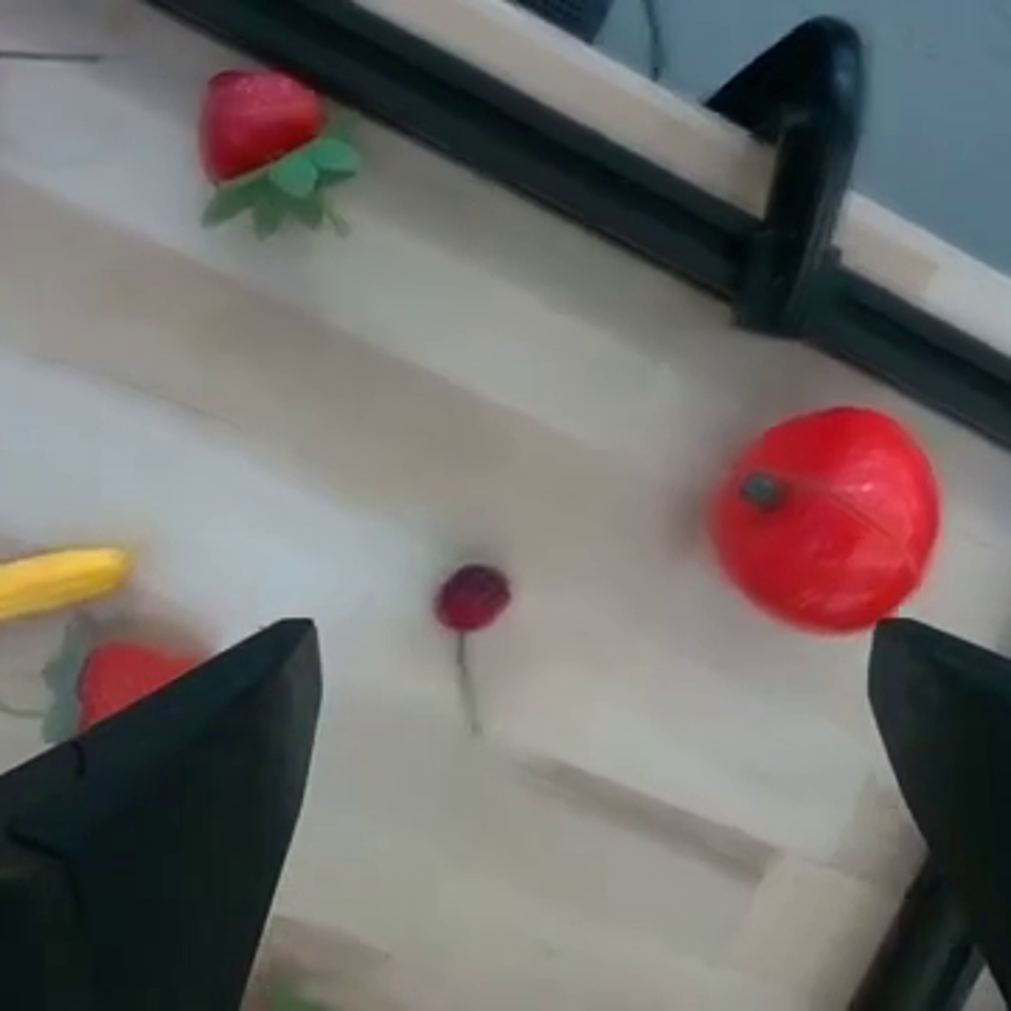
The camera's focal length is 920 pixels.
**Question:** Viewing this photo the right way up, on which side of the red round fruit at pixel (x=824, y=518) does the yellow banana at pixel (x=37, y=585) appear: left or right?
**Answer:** left

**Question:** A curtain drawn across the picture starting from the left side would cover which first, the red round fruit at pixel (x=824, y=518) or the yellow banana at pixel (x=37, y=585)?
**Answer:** the yellow banana

